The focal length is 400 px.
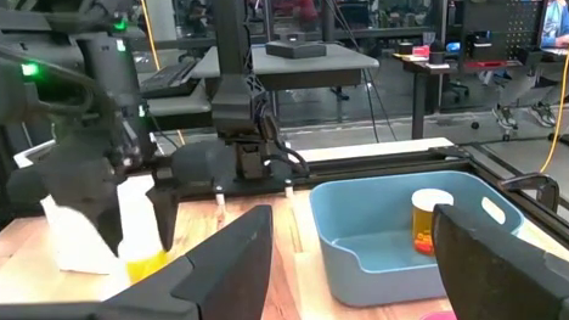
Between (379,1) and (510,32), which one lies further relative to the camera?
(379,1)

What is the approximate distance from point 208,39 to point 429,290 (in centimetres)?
348.3

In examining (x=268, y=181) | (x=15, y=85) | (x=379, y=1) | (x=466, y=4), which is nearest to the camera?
(x=15, y=85)

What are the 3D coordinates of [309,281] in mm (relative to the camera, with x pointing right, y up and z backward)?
(28, -133, -434)

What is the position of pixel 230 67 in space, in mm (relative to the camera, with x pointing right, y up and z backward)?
(-75, 131, -566)

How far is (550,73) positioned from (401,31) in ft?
4.36

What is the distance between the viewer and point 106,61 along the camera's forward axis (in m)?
0.29

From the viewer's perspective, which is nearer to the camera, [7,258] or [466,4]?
[7,258]

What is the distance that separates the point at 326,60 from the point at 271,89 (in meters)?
0.18

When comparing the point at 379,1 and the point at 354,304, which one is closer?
the point at 354,304

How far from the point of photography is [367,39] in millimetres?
3349

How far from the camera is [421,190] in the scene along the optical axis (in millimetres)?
483

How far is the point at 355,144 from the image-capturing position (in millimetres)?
3244

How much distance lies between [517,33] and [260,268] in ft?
8.24

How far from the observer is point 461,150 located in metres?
0.71

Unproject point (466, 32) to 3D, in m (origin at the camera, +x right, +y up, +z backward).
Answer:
(1.009, 0.709, -2.085)

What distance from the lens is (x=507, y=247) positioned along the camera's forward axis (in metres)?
0.07

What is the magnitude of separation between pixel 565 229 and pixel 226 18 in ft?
1.70

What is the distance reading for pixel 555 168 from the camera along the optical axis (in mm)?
2576

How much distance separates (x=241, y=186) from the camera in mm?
640

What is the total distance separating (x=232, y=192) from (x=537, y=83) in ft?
10.18

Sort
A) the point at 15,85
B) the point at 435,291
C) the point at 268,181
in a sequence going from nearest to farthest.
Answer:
the point at 15,85 → the point at 435,291 → the point at 268,181

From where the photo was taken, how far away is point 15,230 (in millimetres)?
595
